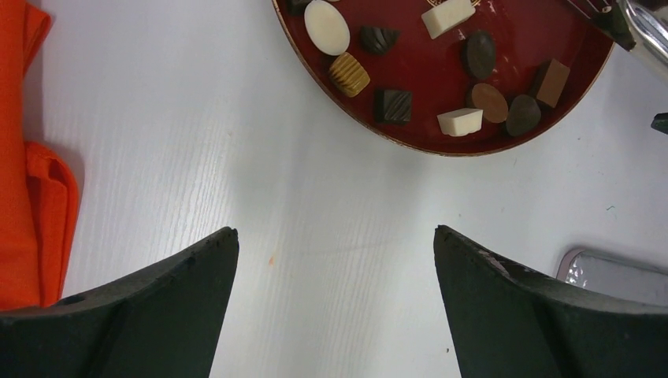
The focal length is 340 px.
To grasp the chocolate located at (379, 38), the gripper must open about 18 mm.
